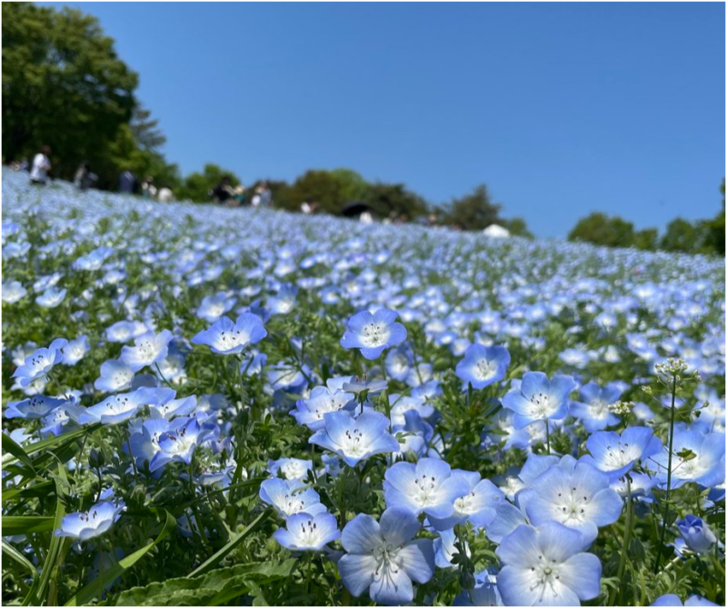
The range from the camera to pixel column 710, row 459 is 28 centimeters.
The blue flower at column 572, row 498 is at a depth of 26 centimeters.
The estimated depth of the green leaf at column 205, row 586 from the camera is 26 centimeters.
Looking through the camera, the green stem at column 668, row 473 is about 27 centimeters away.
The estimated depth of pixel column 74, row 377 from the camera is 32 centimeters.
